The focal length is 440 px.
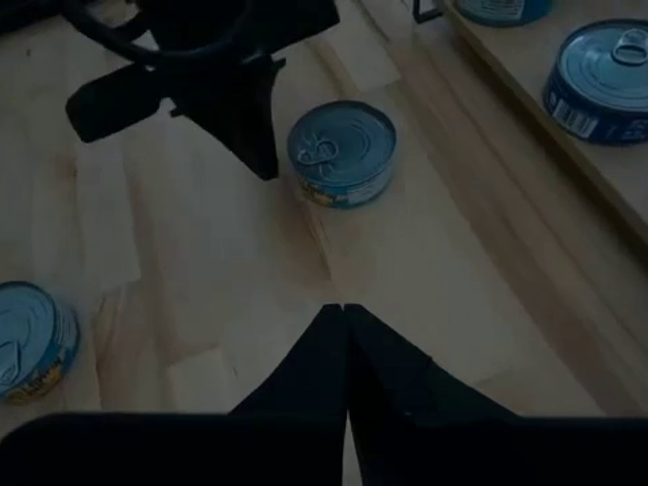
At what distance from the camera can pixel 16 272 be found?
0.360 metres

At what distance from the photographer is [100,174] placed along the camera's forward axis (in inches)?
15.84

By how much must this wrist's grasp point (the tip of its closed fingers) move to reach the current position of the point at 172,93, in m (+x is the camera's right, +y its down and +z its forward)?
(-0.094, -0.108, 0.146)

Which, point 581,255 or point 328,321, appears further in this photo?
point 581,255

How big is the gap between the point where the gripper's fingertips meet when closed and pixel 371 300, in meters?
0.213

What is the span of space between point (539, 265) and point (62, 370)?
1.160 ft

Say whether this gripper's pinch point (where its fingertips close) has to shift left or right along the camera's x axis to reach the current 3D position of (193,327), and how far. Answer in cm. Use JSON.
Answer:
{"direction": "left", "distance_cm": 10.2}

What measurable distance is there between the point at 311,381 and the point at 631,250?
0.333 meters

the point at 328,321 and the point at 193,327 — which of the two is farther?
the point at 193,327

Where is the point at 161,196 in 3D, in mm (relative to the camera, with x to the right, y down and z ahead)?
(-145, -41, 382)

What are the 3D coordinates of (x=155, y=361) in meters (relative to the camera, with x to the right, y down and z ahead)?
(-0.123, 0.086, 0.312)

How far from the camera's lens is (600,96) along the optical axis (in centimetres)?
28.8

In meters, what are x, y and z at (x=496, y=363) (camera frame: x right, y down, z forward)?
(0.111, 0.079, 0.290)

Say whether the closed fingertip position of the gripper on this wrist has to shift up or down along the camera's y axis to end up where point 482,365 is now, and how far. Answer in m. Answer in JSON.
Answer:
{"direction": "down", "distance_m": 0.060}

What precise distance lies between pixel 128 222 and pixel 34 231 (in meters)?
0.092

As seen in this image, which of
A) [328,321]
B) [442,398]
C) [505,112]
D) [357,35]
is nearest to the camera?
[442,398]

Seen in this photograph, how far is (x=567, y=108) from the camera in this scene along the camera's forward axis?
30.4 cm

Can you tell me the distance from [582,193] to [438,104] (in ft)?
0.458

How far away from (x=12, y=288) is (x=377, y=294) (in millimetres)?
273

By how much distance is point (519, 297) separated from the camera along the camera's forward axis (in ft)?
1.016

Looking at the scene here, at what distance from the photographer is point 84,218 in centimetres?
38.1

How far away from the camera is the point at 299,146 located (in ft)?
1.145

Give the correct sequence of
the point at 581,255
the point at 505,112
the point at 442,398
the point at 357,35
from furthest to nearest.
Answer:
the point at 357,35, the point at 505,112, the point at 581,255, the point at 442,398

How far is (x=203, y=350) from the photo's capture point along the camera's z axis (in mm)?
313

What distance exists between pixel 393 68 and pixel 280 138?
0.434 feet

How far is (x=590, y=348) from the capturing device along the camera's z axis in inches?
11.39

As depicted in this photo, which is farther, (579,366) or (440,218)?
(440,218)
